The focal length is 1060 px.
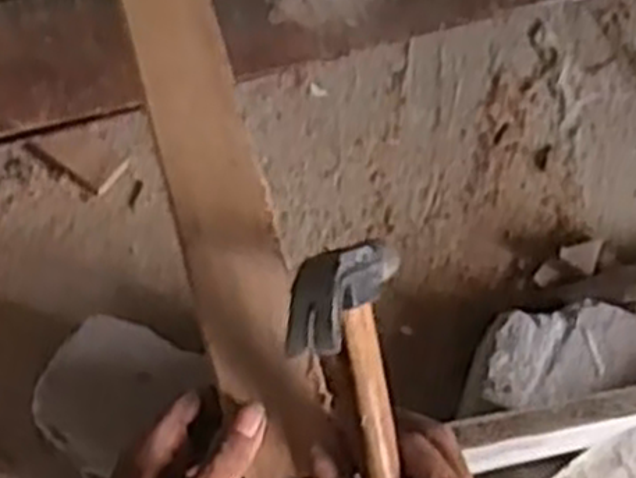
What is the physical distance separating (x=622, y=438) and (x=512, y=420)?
17.6cm

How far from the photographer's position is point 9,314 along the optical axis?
0.782 metres

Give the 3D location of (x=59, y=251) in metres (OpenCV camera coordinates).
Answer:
(-0.199, 0.010, 0.802)

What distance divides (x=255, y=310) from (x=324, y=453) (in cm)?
8.3

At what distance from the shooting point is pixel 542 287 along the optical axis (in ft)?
2.730

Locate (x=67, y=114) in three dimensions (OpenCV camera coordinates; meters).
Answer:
(-0.190, -0.094, 0.790)

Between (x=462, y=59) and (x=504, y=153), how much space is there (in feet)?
0.308

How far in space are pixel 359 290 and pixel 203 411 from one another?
4.32 inches

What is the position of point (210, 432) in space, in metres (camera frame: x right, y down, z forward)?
(-0.055, 0.099, 0.544)

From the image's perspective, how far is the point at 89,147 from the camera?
32.45 inches

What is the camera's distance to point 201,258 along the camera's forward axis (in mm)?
568

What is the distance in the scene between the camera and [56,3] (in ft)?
2.731

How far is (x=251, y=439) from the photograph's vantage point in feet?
1.716

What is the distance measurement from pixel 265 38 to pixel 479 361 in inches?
11.85

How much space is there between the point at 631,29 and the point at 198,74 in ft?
1.628

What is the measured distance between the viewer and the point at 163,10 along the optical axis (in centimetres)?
61.6

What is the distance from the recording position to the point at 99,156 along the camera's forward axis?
0.824 m

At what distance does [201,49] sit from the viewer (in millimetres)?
611
